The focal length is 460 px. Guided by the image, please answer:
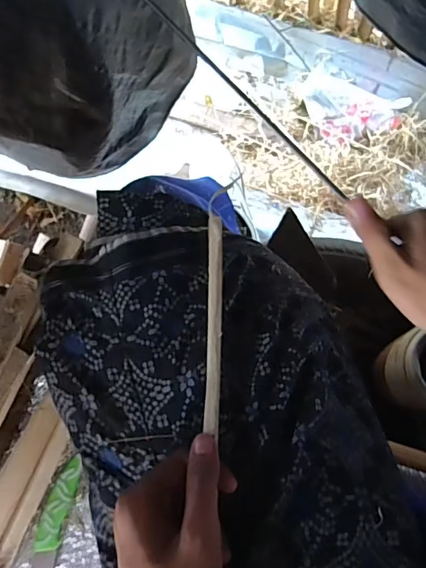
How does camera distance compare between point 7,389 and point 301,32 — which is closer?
point 7,389

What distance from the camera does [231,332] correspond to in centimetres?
35.8

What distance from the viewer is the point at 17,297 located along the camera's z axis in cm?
45.2

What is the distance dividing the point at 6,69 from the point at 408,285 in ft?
1.496

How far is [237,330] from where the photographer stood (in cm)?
35.9

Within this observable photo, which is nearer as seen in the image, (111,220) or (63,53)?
(111,220)

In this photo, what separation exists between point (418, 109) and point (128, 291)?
88.6cm

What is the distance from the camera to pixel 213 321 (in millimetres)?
348

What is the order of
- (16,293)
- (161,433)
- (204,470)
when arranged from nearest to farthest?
(204,470), (161,433), (16,293)

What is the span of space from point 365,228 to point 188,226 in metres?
0.157

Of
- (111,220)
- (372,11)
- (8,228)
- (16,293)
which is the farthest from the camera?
(8,228)

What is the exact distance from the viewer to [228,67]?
103.0cm

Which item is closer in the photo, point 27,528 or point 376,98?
point 27,528

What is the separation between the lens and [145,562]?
27.3 cm

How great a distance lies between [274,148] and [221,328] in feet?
2.452

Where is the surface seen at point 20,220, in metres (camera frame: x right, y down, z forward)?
(-0.450, -0.155, 1.119)

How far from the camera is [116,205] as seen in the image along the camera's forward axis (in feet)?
1.292

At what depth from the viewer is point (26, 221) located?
3.674 feet

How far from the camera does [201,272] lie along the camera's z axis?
0.365 meters

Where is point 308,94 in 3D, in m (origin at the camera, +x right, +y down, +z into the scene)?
(0.222, -0.440, 1.004)

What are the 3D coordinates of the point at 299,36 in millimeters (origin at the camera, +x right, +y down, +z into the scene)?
(193, -555, 954)

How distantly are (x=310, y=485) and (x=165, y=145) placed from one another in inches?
34.17

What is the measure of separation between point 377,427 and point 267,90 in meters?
0.859
